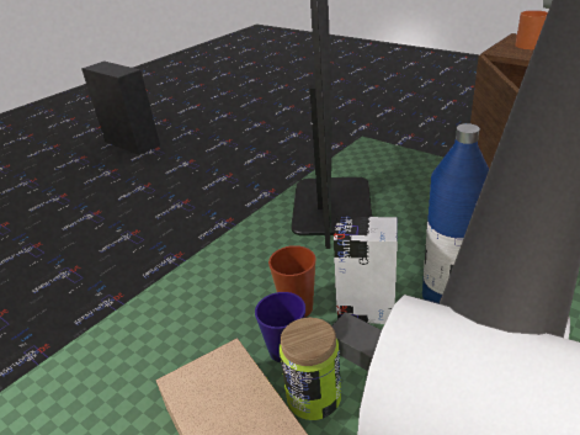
Who is nearer to the camera, the bottle at pixel (x=451, y=207) or the cup at pixel (x=292, y=265)? Return JSON.
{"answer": "bottle"}
What's the straight distance from the cup at pixel (x=292, y=265) over to the bottle at pixel (x=451, y=207), in m? Return JSON.
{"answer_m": 0.282}
how far away is the box at pixel (x=366, y=266) from the camera in this shot
[m] Return JSON.
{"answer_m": 0.744}
dist the spot at pixel (x=426, y=276) to the spot at pixel (x=272, y=412), in m? Return JSON.
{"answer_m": 0.338}
distance camera the spot at pixel (x=471, y=414)
[m] Return JSON.
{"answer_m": 0.203}
Not the pixel distance, the real one: how far is the box at pixel (x=366, y=266) from the spot at pixel (x=440, y=274), in m? Return JSON.
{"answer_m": 0.126}
How far into the scene is the spot at pixel (x=272, y=412), counting from the camera, in m? Return JSON.
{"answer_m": 0.625}
